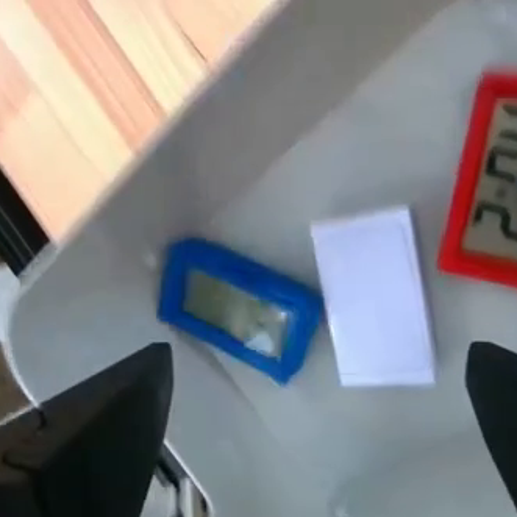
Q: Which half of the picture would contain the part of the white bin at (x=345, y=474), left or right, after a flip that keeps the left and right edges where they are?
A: Right
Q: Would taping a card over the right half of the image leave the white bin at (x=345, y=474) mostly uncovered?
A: No
